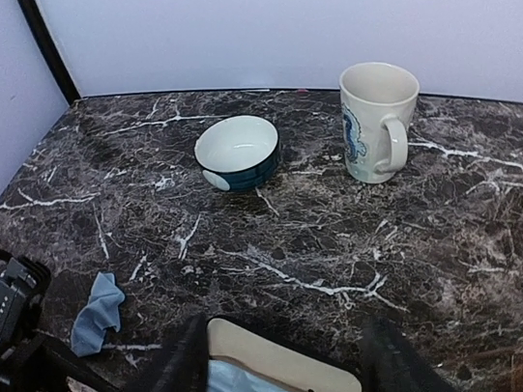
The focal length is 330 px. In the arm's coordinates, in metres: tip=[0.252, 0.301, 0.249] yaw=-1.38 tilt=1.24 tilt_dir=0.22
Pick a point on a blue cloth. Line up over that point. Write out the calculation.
Blue cloth: at (99, 315)
Where the gripper would land: below the image
Gap right in the image ≈ -0.240 m
Gap up in the image ≈ 0.072 m
Image right, in the arm's axes = (cos(yaw), sin(yaw)) = (cos(-1.38), sin(-1.38)) = (0.190, -0.982)
Image up, in the arm's axes = (-sin(yaw), cos(yaw)) = (0.982, 0.190)
Move = gap right × image right + gap up × image up = -0.240 × (0.190, -0.982) + 0.072 × (0.982, 0.190) = (0.025, 0.249) m
Target = tip + move = (0.252, 0.301) + (0.025, 0.249) = (0.277, 0.550) m
Length of the move = √(0.025² + 0.249²) = 0.250 m
Already lined up (within 0.02 m)? 0.250 ≥ 0.02, so no
